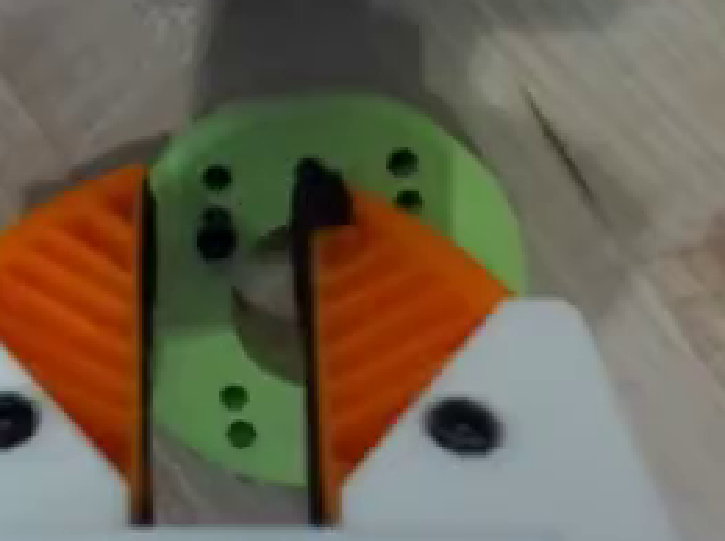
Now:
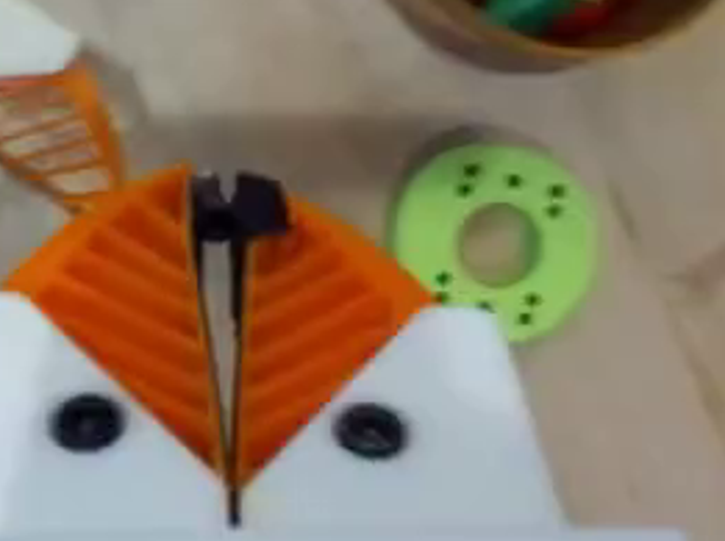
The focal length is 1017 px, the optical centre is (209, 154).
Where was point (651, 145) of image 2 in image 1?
[602, 2]
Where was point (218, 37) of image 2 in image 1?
out of view
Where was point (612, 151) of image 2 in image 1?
[522, 31]
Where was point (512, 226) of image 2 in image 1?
hidden
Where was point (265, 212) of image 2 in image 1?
on the gripper
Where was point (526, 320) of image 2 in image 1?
hidden
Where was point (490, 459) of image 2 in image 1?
on the gripper
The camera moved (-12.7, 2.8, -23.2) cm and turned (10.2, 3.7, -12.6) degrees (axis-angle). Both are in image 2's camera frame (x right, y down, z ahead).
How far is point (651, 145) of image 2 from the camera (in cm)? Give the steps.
Same point in image 1: (602, 2)
Lens distortion: small
With the camera's turn undone = (602, 2) rotated by (-10.2, -3.7, 12.6) degrees = (531, 264)
Shift in x = 531 − 651 = -120 px
Pixels from centre = 531 − 209 = 322 px
Depth = (focal length × move right − pixels from centre × move ahead) / shift = (1017 × (-12.7) − 322 × (-23.2)) / (-120) = (-12915.9 − (-7470.4)) / (-120) = -5445.5 / (-120) = 45.4 cm
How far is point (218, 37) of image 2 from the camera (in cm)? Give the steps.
Same point in image 1: out of view, so can't triangulate
Depth by eye ≈ 44.9 cm
